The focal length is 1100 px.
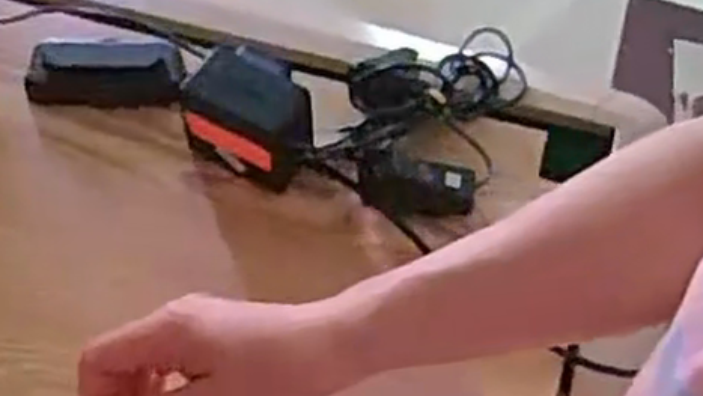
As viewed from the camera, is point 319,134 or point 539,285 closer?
point 539,285

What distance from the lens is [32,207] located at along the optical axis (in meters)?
0.755

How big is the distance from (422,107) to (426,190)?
0.069 metres

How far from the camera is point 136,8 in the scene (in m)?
0.845

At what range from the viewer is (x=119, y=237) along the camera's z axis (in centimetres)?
74.4

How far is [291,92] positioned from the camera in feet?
2.366

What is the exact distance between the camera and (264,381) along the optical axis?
50.0 cm

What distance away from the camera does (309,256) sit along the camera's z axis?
71.7 centimetres

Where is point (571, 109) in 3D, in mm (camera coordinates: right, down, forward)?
(161, -65, 799)

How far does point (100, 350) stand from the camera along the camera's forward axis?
498mm

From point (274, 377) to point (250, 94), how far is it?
0.270m

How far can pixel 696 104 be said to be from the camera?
1.247 metres

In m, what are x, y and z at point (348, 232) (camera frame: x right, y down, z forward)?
(-0.002, 0.022, 0.713)

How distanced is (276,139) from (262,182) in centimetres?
3.0

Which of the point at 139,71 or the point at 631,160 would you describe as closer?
the point at 631,160

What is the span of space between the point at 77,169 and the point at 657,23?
78.7 centimetres

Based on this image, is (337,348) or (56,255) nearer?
(337,348)

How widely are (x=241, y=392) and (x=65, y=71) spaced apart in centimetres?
37.2

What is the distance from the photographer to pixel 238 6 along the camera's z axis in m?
0.852

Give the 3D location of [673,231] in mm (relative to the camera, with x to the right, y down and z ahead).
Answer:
(145, 15, 491)
